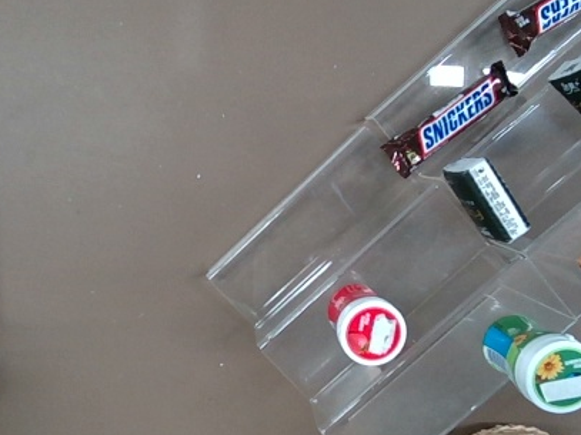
If I'm looking through this camera, how far away is the spot at (12, 140)? That's 58.4cm.
Which one's nearer, the spot at (250, 271) or the spot at (556, 370)? Should be the spot at (556, 370).
Please tell me the depth of the spot at (90, 267) as seen from the camera. Estimated at 59.8cm.
Which one is farther, camera-wise: the spot at (464, 421) or the spot at (538, 257)? The spot at (464, 421) is the more distant one.
What distance is the spot at (187, 226) from the camera at? Looks like 60.0cm.
How distant is the spot at (464, 421) from the spot at (250, 271)? roughly 29.4cm
